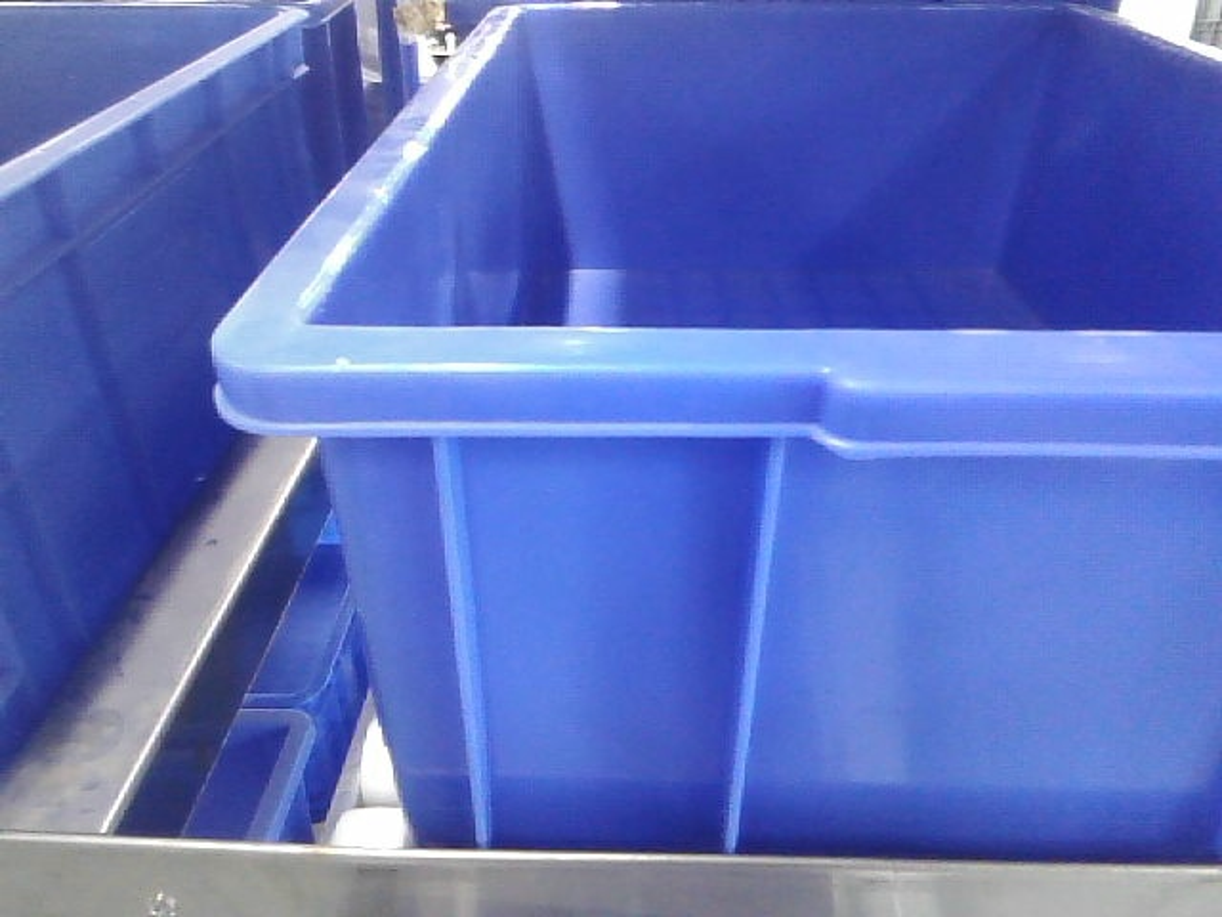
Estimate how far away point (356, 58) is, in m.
0.715
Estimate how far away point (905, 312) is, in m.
0.587
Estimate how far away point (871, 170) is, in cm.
61.0
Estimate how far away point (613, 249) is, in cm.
63.9
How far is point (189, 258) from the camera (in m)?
0.413
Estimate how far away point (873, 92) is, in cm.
58.5
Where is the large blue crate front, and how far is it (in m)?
(852, 327), 0.575 m
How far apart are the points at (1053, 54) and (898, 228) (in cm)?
13.2
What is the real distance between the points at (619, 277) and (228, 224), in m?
0.265
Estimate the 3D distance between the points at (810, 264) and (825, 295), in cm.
4.1
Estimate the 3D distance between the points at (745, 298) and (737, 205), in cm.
6.7
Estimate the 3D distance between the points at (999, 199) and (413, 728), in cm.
53.7
